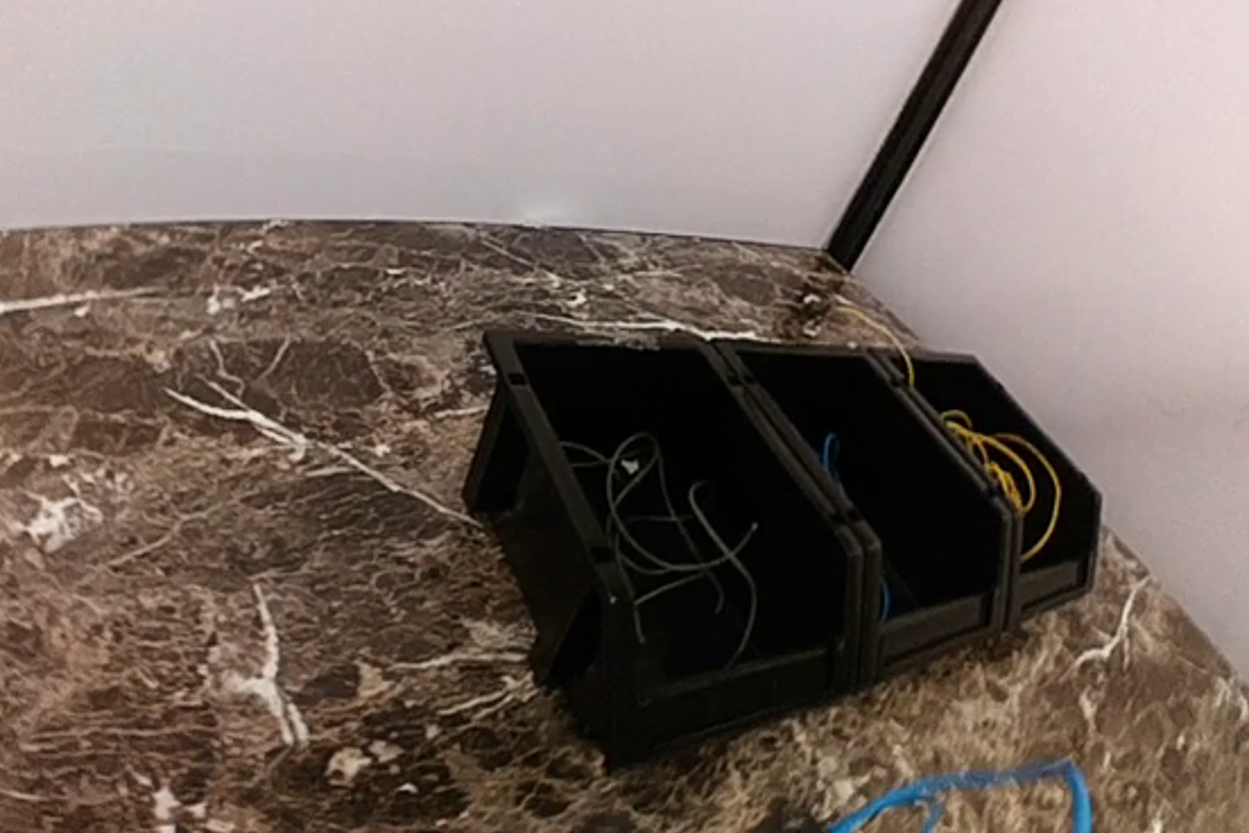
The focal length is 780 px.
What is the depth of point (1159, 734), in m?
0.414
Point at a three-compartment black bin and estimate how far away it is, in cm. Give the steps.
Pixel: (693, 576)
Edge pixels: (514, 572), (796, 461)
Size in pixels = √((796 - 514)² + (572 - 461)²) = 303 px
Actual size ≈ 12.9 cm
Distance = focal length × actual size / size in pixels = 780 × 12.9 / 303 = 33.2 cm
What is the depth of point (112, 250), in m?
0.369
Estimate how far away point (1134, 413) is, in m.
0.641
